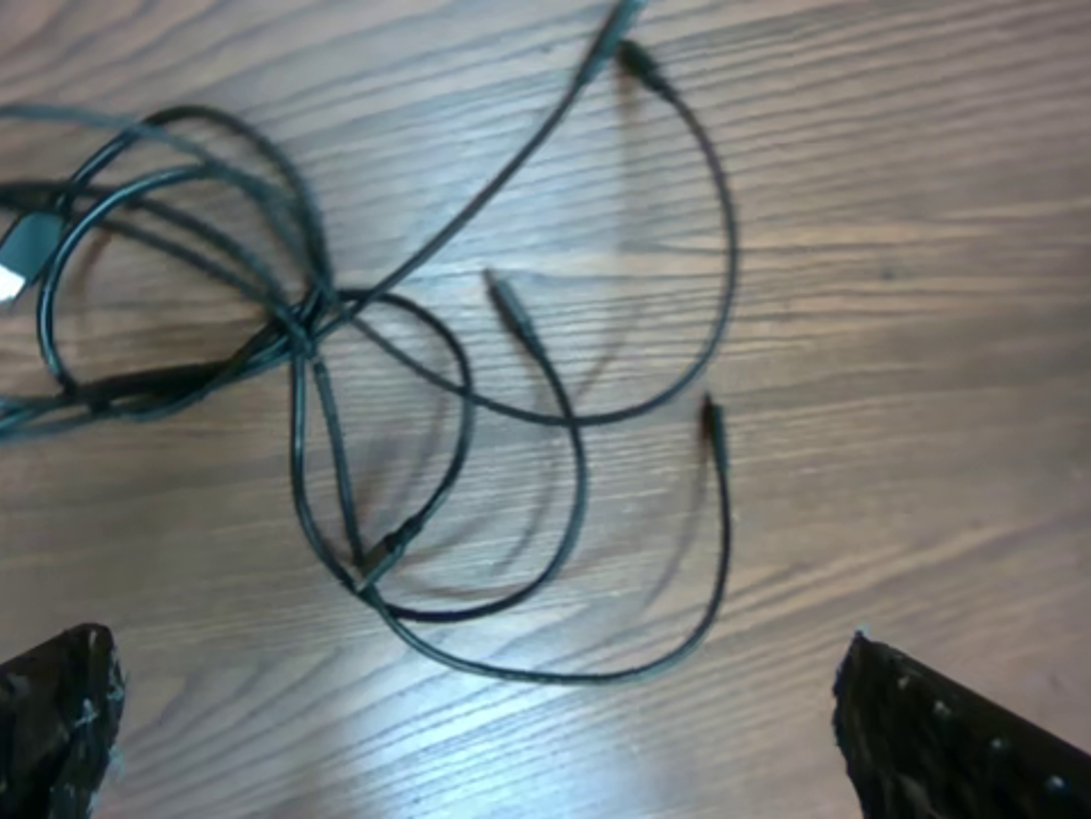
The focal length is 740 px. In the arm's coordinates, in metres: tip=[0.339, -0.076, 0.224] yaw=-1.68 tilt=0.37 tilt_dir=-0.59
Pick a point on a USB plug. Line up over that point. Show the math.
USB plug: at (1, 278)
Spot straight below the gripper: (392, 420)
Gap right in the image ≈ -0.151 m
Gap up in the image ≈ 0.059 m
Image right, in the arm's axes = (cos(yaw), sin(yaw)) = (cos(-1.68), sin(-1.68)) = (-0.109, -0.994)
Image up, in the arm's axes = (-sin(yaw), cos(yaw)) = (0.994, -0.109)
Move = gap right × image right + gap up × image up = -0.151 × (-0.109, -0.994) + 0.059 × (0.994, -0.109) = (0.075, 0.144) m
Goal = tip + move = (0.339, -0.076) + (0.075, 0.144) = (0.414, 0.068) m
Length of the move = √(0.075² + 0.144²) = 0.162 m
Lined up to begin with (within 0.02 m)? 0.162 ≥ 0.02, so no
